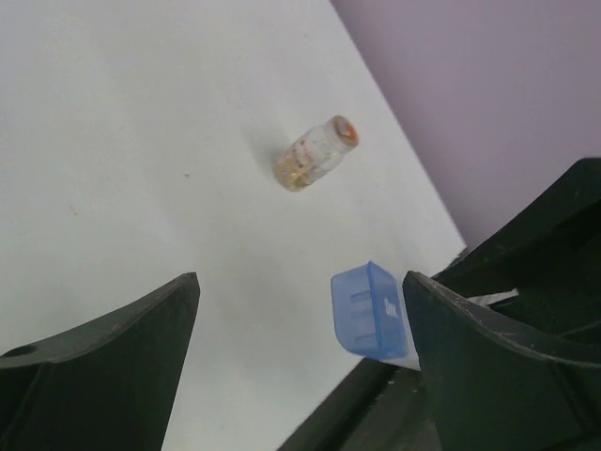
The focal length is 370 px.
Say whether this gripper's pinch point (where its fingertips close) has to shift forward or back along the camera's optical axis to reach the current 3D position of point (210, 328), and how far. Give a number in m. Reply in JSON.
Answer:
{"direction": "forward", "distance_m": 0.149}

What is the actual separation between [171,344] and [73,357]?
51 millimetres

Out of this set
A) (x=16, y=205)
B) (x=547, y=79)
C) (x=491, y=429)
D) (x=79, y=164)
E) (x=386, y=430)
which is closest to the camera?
(x=491, y=429)

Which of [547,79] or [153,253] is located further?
[547,79]

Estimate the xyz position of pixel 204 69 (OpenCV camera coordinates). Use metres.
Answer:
(-0.114, -0.183, 0.418)

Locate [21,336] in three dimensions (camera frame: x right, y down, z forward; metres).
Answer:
(-0.168, 0.064, 0.216)

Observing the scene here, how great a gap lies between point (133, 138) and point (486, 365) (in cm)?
32.5

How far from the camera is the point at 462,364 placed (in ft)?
0.310

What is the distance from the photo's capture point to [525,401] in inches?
2.69

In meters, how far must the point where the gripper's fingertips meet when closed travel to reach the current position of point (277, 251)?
0.235

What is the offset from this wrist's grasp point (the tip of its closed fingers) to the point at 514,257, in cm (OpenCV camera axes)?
(11.2, -0.2, 4.2)

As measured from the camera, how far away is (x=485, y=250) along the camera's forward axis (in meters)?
0.196

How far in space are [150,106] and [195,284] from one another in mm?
261

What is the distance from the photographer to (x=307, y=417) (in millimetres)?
327

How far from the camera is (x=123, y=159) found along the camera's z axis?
0.307 metres

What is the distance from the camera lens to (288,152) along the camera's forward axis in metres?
0.411

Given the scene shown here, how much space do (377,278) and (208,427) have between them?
0.634 ft

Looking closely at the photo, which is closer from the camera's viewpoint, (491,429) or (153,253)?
(491,429)

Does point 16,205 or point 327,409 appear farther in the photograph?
point 327,409

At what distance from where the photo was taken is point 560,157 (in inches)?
25.71

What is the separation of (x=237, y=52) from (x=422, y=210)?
1.319ft

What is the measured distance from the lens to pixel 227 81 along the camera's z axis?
0.438 meters

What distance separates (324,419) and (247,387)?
0.292ft

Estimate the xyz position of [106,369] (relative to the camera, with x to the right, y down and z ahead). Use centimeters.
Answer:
(-4.4, 3.2, 8.1)

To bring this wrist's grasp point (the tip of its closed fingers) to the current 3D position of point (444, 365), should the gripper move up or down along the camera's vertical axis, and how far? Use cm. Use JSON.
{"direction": "down", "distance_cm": 2.2}

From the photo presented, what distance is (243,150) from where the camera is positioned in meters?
0.409

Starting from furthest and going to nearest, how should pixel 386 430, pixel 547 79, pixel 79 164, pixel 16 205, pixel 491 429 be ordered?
pixel 547 79, pixel 386 430, pixel 79 164, pixel 16 205, pixel 491 429
